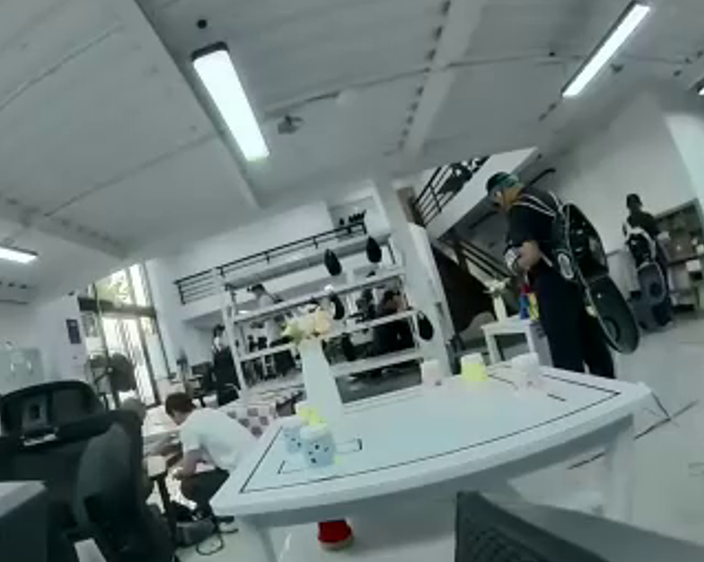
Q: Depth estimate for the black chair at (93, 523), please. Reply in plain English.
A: The camera depth at the black chair at (93, 523) is 0.59 metres.
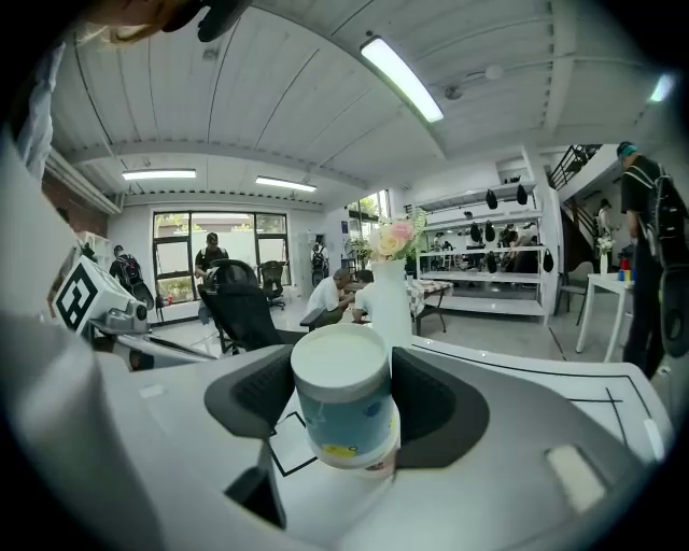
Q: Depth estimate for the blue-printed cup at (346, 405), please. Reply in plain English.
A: The camera depth at the blue-printed cup at (346, 405) is 0.07 metres.
